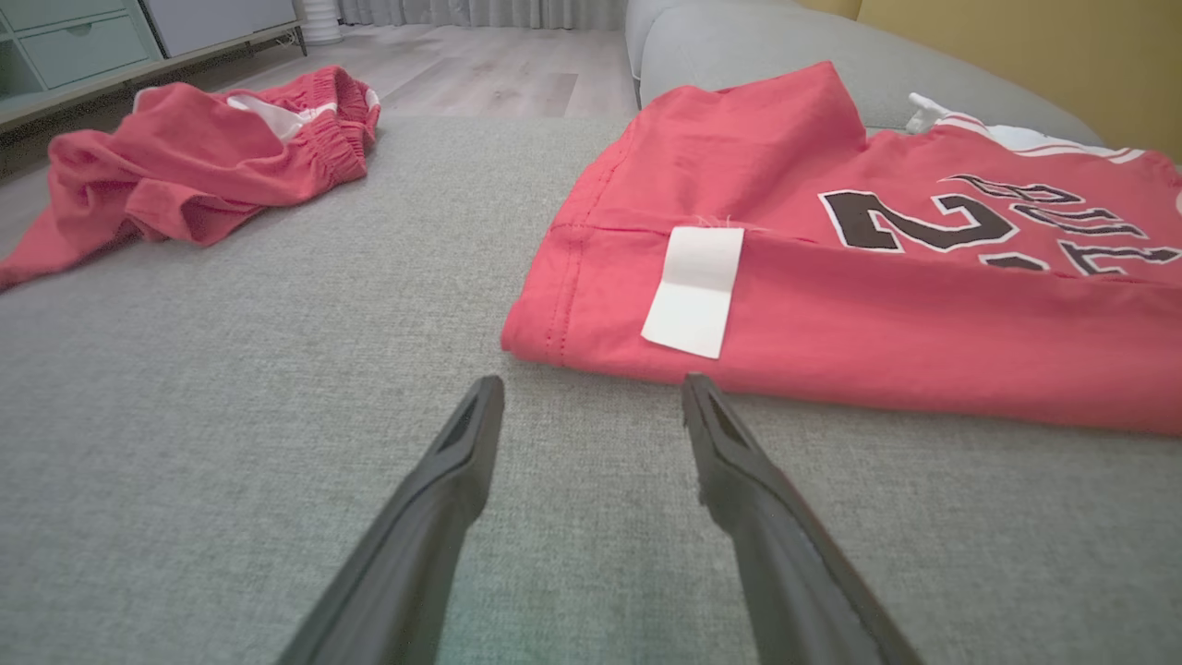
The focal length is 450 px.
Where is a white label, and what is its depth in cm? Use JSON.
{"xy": [691, 301], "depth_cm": 16.0}
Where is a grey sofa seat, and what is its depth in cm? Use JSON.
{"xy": [716, 47], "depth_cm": 74.5}
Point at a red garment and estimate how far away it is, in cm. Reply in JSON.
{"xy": [170, 178], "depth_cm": 20.4}
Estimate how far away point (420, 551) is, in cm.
6.5
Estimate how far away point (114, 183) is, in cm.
20.4
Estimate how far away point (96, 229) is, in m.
0.21
